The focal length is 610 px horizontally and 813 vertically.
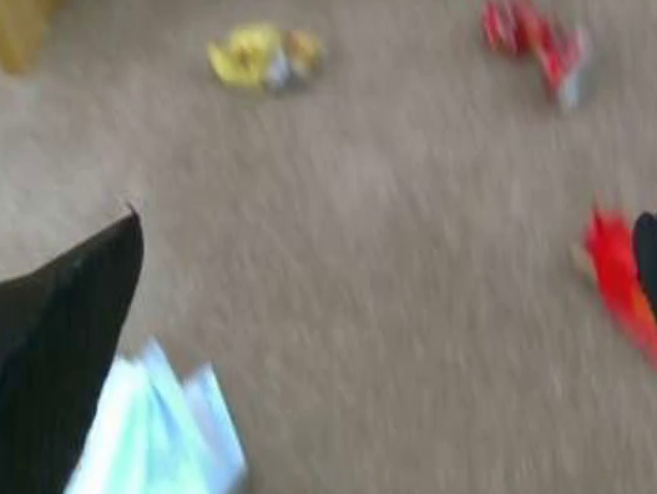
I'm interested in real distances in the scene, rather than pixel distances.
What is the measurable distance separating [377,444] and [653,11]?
0.43 m

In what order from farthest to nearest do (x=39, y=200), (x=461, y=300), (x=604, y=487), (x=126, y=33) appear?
(x=126, y=33)
(x=39, y=200)
(x=461, y=300)
(x=604, y=487)

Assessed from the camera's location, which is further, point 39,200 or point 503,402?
point 39,200

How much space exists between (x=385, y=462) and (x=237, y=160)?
9.81 inches

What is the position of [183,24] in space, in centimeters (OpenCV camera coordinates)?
(-15.6, -18.1, 64.5)

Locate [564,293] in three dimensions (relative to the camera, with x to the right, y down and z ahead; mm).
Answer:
(165, 24, 412)

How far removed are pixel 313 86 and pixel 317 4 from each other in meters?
0.11

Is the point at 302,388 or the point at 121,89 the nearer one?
the point at 302,388

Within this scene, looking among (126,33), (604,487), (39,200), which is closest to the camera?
(604,487)

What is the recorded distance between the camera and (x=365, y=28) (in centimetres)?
60.3

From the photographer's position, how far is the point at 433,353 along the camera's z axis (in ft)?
1.31

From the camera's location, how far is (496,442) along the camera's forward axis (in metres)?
0.36

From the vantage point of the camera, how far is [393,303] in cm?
42.6

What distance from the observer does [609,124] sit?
491 mm

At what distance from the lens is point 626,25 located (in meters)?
0.56

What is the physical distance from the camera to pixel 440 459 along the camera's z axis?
14.28 inches

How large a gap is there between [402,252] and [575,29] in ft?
0.88

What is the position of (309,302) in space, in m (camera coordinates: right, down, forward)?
(-0.013, 0.030, 0.435)

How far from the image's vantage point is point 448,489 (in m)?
0.35

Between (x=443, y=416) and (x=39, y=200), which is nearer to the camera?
(x=443, y=416)

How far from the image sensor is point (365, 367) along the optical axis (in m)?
0.40

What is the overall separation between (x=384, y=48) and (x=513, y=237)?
215mm

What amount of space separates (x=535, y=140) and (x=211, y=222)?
27.3 cm
